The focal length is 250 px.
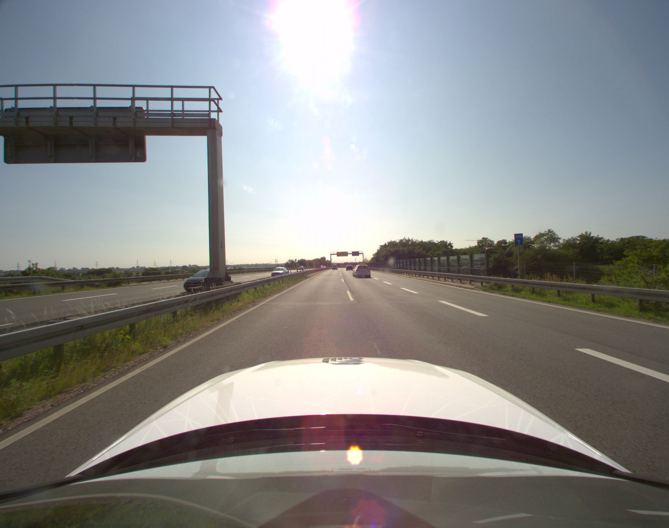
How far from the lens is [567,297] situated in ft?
33.0

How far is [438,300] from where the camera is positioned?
10.5 meters

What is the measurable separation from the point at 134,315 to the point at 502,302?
11.8 meters

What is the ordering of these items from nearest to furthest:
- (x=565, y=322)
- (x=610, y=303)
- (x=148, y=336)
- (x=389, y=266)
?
(x=148, y=336)
(x=565, y=322)
(x=610, y=303)
(x=389, y=266)

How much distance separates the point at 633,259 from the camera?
10.2 m

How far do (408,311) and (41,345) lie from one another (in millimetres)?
7597

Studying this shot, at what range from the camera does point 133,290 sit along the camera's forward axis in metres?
18.8

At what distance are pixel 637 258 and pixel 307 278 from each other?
2338 centimetres

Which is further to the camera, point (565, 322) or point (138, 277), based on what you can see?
point (138, 277)

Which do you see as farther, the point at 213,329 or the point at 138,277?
the point at 138,277

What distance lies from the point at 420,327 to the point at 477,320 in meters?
1.86

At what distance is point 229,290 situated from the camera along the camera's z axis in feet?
28.8

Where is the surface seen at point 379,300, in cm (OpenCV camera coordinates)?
(170, 158, 1063)

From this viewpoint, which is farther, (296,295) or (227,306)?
(296,295)

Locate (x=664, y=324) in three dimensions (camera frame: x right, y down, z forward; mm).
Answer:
(8027, 1526, 6184)

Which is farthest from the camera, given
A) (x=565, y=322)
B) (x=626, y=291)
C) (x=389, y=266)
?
(x=389, y=266)

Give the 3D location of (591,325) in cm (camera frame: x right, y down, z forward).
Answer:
(623, 154, 618)

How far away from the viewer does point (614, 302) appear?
8501 millimetres

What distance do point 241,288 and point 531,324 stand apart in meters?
9.58

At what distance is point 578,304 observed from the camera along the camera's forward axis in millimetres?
8887

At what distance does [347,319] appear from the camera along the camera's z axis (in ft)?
21.9

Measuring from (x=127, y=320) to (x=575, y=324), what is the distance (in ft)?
32.5

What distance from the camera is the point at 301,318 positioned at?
712 cm
